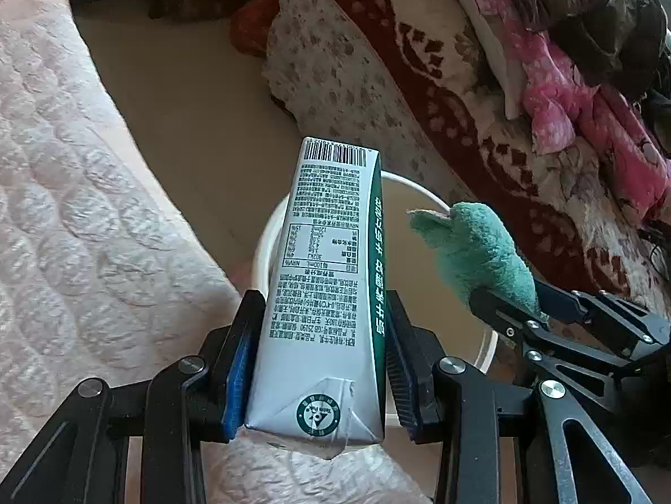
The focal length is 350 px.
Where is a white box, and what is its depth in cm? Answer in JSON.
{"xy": [317, 392], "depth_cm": 8.0}
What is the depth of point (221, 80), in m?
0.95
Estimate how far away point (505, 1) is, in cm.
42.6
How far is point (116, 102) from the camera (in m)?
0.79
